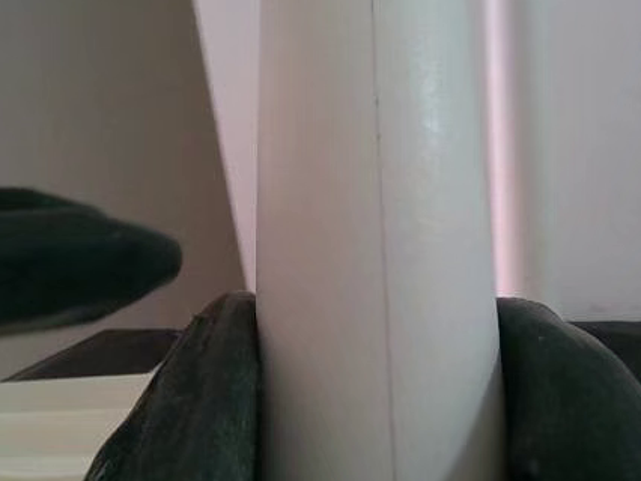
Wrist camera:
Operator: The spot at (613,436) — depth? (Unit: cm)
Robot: 5.9 cm.
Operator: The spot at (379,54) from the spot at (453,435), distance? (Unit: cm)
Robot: 4.6 cm.
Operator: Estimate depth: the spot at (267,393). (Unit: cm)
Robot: 7.6 cm.
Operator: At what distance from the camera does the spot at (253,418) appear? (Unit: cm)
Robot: 7.3 cm.
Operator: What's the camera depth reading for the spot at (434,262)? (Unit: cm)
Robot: 7.2 cm.
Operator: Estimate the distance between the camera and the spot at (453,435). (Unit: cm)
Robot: 6.8 cm.
